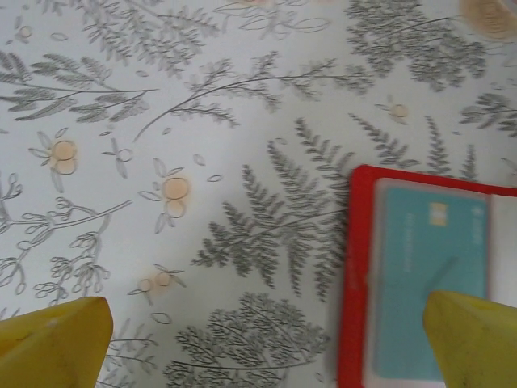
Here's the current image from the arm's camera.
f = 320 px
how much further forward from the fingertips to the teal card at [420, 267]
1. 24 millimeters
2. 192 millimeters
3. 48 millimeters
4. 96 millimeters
3.
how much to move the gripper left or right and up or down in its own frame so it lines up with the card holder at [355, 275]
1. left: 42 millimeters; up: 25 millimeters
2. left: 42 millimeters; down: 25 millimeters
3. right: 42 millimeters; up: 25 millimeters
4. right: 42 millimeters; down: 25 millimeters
4.
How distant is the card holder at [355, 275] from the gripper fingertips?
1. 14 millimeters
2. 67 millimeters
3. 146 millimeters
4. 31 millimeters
2.
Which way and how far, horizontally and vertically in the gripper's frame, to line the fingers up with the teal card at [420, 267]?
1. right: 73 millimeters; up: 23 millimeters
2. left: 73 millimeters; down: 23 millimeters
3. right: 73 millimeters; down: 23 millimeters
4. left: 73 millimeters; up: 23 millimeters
3.
